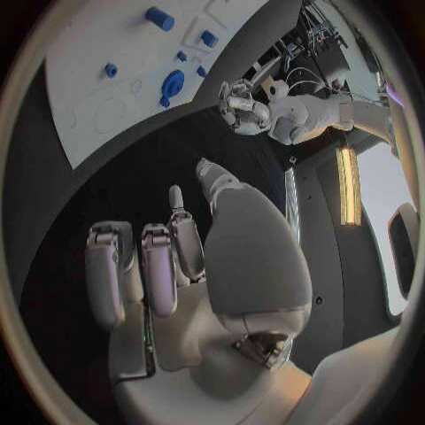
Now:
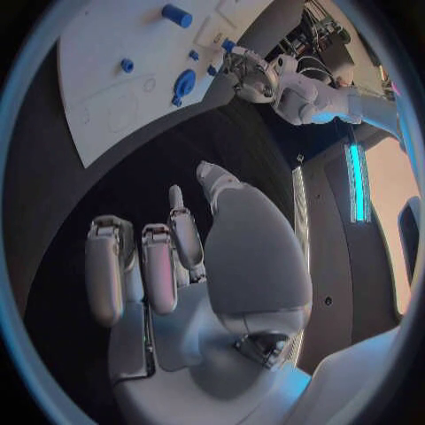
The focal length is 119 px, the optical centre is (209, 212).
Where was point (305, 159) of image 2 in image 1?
[298, 161]
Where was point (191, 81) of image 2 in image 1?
[180, 81]
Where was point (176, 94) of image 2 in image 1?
[164, 95]
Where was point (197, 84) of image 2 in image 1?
[185, 85]
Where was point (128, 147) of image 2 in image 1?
[116, 147]
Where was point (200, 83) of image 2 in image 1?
[189, 84]
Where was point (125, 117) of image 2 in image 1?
[111, 119]
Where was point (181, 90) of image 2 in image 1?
[168, 91]
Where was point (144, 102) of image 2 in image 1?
[130, 103]
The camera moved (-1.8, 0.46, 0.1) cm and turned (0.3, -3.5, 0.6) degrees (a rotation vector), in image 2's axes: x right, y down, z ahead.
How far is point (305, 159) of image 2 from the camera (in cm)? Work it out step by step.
Same point in image 1: (298, 161)
Lens distortion: too large to triangulate
Depth ≈ 221.6 cm
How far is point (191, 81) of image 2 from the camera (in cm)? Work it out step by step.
Same point in image 1: (180, 81)
Lens distortion: too large to triangulate
Depth ≈ 21.0 cm
